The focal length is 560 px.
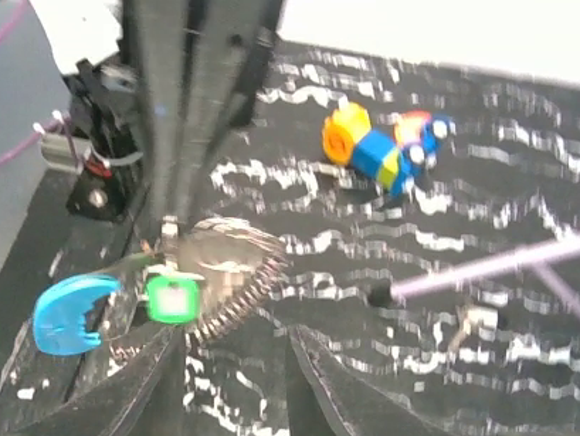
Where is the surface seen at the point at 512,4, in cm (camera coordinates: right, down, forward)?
(28.5, -27.3, 76.7)

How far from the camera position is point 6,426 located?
478mm

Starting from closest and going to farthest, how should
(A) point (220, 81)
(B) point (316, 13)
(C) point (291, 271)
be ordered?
(A) point (220, 81), (C) point (291, 271), (B) point (316, 13)

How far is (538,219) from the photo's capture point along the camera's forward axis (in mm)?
658

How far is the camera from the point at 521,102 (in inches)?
29.98

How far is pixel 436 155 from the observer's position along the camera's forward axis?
0.70 meters

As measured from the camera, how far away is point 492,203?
66.5 centimetres

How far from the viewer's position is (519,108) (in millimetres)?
756

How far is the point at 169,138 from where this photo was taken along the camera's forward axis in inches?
8.80

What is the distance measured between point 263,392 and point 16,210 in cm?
34.7

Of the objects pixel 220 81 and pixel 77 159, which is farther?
pixel 77 159

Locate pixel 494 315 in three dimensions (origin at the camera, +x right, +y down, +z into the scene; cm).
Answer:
(20.8, 10.1, 58.1)

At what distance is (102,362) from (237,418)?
5.69 inches

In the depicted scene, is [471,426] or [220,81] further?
[471,426]

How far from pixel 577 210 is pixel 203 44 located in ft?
1.90

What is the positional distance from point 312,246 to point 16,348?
323mm

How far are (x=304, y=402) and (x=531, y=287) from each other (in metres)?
0.56

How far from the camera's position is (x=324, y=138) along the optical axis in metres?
0.70

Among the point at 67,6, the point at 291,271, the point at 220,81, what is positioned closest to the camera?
the point at 220,81

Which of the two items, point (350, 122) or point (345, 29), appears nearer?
point (350, 122)

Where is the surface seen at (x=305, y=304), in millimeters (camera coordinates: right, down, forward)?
(15, 89, 572)

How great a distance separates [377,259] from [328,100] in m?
0.24

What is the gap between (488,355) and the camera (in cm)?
55.7
